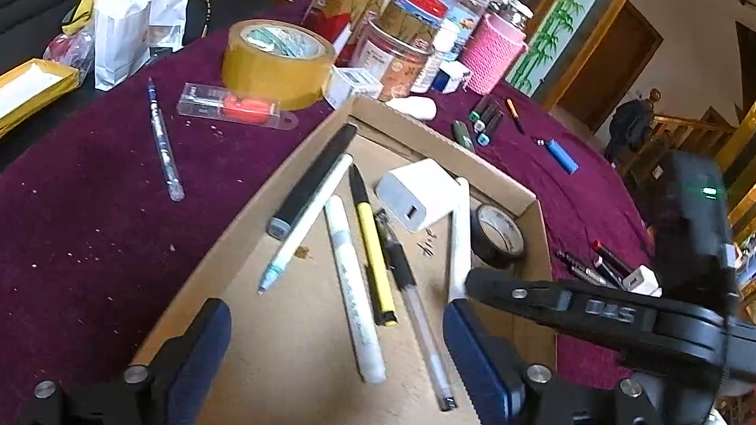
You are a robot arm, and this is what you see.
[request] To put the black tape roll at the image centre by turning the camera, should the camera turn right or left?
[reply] right
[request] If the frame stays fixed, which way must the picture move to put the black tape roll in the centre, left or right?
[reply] left
